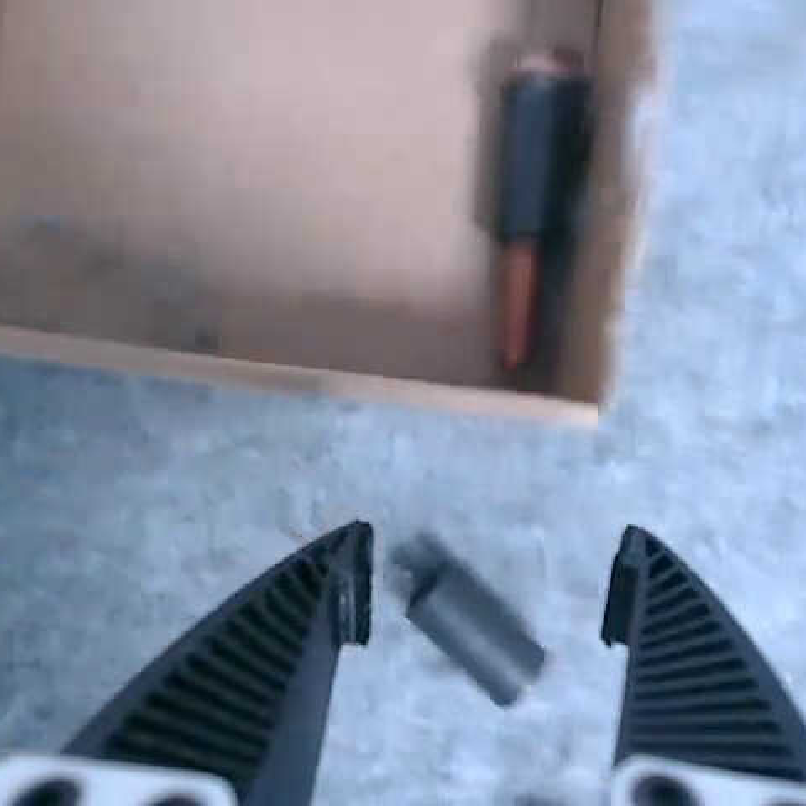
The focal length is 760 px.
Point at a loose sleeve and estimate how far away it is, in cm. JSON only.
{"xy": [469, 625], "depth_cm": 17.6}
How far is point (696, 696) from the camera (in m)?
0.089
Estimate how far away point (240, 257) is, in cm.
19.1
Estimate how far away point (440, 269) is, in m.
0.191
